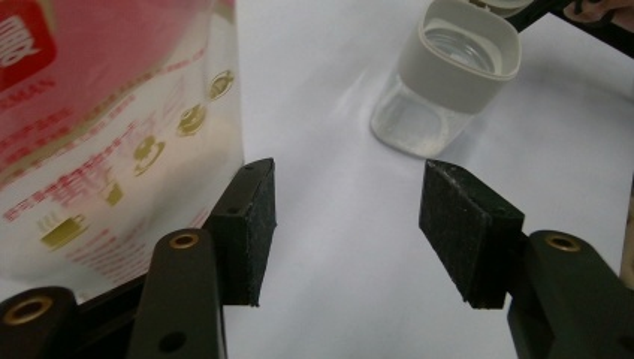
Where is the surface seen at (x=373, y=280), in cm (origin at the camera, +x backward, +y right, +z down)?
(-23.4, 4.0, 7.3)

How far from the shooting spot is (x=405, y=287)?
23.6 cm

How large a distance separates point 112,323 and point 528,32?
531 millimetres

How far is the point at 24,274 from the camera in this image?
0.10 metres

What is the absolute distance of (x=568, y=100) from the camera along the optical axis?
1.231 ft

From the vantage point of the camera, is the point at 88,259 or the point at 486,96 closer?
the point at 88,259

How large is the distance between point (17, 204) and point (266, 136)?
0.651 ft

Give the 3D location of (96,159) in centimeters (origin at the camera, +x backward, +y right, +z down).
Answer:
(-9.8, -6.7, -0.6)

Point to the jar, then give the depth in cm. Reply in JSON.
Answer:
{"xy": [449, 83], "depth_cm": 21.5}

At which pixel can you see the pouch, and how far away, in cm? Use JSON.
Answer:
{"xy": [112, 112], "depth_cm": 9.5}

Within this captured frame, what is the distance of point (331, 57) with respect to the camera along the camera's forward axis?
337 mm

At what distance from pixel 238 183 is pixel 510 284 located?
73 mm

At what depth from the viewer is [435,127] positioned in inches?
9.96

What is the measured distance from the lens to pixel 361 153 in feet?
0.94

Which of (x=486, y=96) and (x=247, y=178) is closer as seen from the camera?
(x=247, y=178)

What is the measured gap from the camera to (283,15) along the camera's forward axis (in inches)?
13.93

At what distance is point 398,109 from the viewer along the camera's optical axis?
258 millimetres

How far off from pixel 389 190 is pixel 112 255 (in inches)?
8.05

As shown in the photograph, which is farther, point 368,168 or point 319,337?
point 368,168
